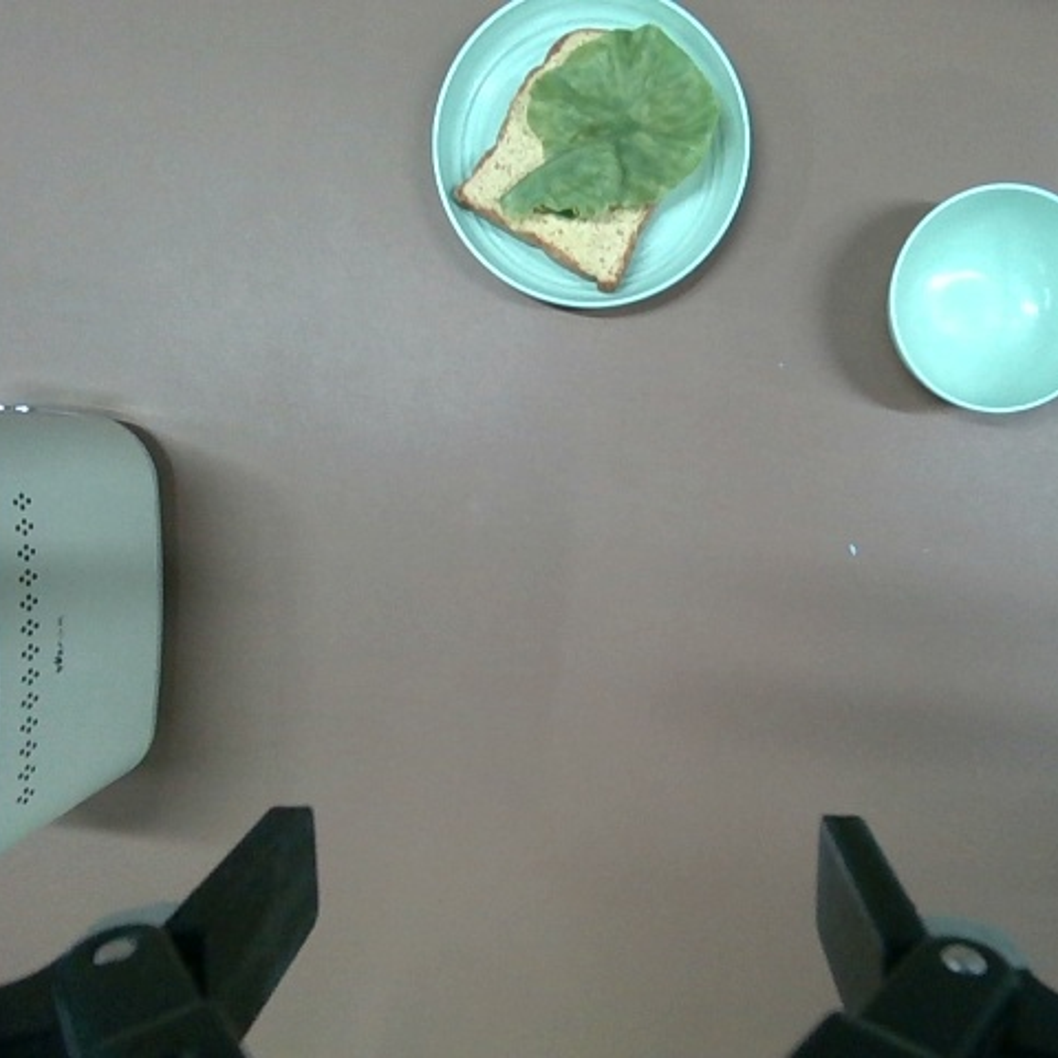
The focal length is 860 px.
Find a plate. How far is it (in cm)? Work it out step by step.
Pixel: (510, 45)
Opposite edges: (433, 154), (750, 154)
Apparent size = 750 - 433 = 317 px
Real size: about 20.0 cm
Depth = focal length * real size / apparent size = 860 * 20.0 / 317 = 54.3 cm
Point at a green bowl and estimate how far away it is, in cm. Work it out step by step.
Pixel: (1003, 276)
Opposite edges: (1001, 184), (1001, 411)
Apparent size = 411 - 184 = 227 px
Real size: about 13.6 cm
Depth = focal length * real size / apparent size = 860 * 13.6 / 227 = 51.5 cm
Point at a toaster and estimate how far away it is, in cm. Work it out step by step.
Pixel: (34, 501)
Opposite edges: (36, 408), (36, 827)
Apparent size = 827 - 408 = 419 px
Real size: about 24.0 cm
Depth = focal length * real size / apparent size = 860 * 24.0 / 419 = 49.3 cm
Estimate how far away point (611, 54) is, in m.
0.524
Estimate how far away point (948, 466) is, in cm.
57.3
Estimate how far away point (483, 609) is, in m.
0.588
